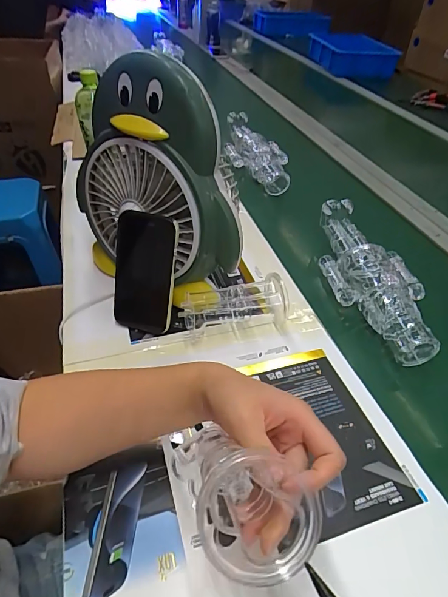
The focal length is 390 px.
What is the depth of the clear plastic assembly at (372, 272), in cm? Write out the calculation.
Opposite edges: (320, 217), (439, 351)
Physical size ≈ 26.0 cm
Size in pixels = √((439 - 320)² + (351 - 217)²) = 179 px
Depth = focal length × physical size / size in pixels = 390 × 26.0 / 179 = 56.6 cm
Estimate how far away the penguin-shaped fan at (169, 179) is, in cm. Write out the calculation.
Opposite edges: (125, 54), (176, 284)
Physical size ≈ 30.0 cm
Size in pixels = √((176 - 125)² + (284 - 54)²) = 236 px
Depth = focal length × physical size / size in pixels = 390 × 30.0 / 236 = 49.6 cm
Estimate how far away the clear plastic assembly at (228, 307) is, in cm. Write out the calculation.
Opposite edges: (181, 305), (289, 302)
Physical size ≈ 14.2 cm
Size in pixels = √((289 - 181)² + (305 - 302)²) = 108 px
Depth = focal length × physical size / size in pixels = 390 × 14.2 / 108 = 51.3 cm
